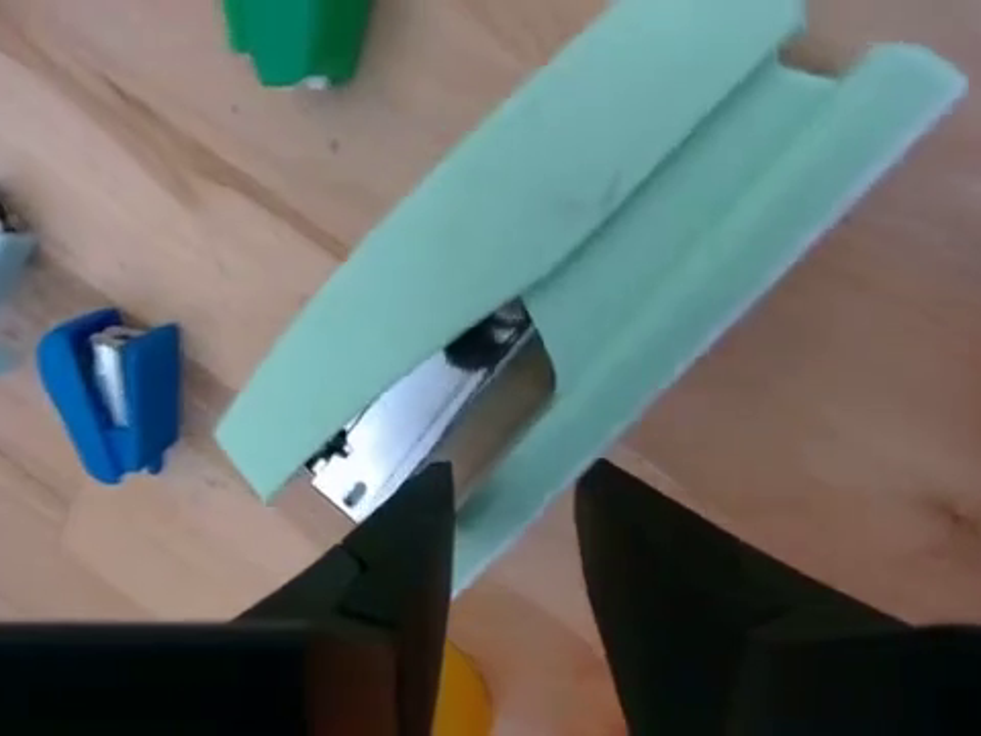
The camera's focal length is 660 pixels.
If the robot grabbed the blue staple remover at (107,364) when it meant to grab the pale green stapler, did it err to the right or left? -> Left
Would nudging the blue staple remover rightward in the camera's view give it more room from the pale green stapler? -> No
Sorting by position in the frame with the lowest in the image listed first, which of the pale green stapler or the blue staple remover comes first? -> The blue staple remover
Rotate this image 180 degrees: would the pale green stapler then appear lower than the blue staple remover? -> Yes
